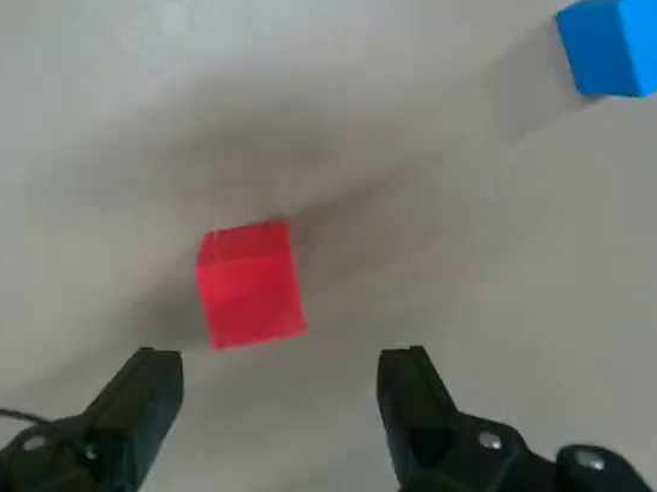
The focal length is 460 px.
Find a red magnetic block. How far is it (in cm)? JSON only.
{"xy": [246, 278], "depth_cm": 15.6}
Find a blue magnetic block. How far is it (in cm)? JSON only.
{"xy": [624, 35], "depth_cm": 15.5}
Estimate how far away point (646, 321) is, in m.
0.232
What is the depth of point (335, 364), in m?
0.219
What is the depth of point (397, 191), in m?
0.197
